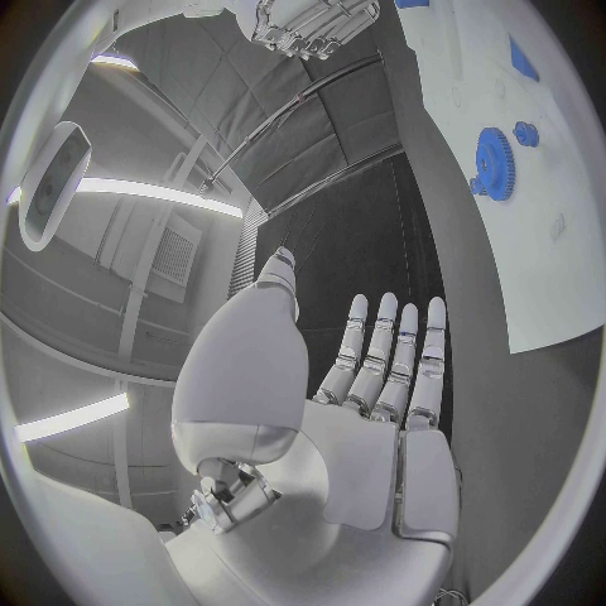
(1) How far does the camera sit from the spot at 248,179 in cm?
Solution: 119.5
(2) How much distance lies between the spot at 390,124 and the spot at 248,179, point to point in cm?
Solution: 106.9
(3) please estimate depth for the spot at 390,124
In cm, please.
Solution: 75.0
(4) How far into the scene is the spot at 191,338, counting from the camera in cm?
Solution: 164.9
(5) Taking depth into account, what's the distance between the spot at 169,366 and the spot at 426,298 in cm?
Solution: 214.2
